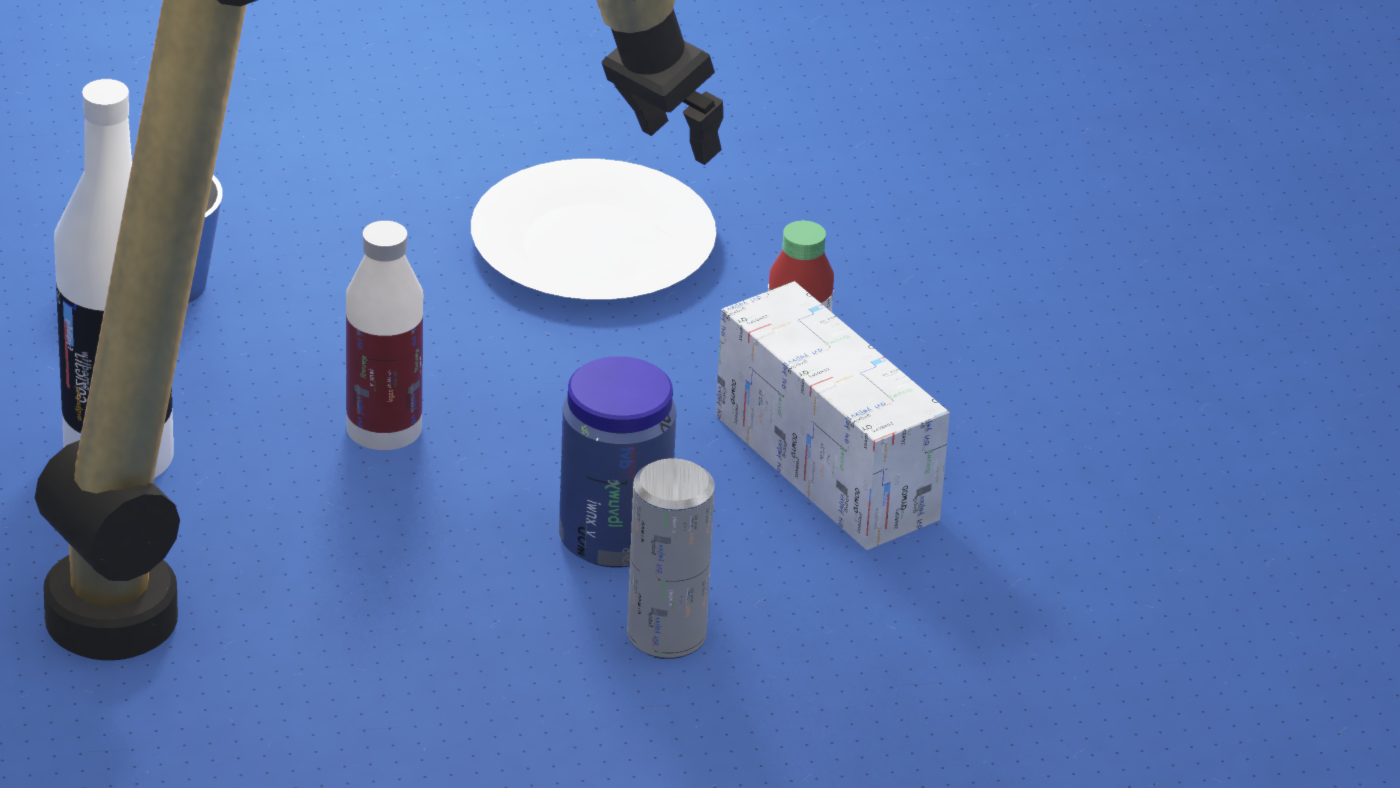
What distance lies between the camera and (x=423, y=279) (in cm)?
359.5

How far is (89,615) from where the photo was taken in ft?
10.55

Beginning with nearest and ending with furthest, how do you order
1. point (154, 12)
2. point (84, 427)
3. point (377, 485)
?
1. point (84, 427)
2. point (377, 485)
3. point (154, 12)

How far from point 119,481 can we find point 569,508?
0.32 meters

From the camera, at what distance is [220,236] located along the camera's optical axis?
3628 millimetres

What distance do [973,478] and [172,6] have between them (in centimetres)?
72.7

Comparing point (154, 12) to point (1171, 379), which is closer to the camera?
point (1171, 379)

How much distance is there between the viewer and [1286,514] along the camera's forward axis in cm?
341.3

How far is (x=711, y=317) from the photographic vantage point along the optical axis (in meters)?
3.57

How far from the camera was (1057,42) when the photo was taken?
3.89 metres

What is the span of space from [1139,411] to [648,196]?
424 mm

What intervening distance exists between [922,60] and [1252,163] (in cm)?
28.1

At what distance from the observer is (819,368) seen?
11.046ft

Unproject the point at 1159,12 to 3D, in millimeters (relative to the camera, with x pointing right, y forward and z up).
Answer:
(369, 3932, 306)

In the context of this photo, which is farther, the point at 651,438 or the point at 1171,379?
the point at 1171,379

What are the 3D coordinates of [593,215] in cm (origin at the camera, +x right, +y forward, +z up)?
(-8.0, 366.3, 13.3)

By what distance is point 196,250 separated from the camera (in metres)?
3.11
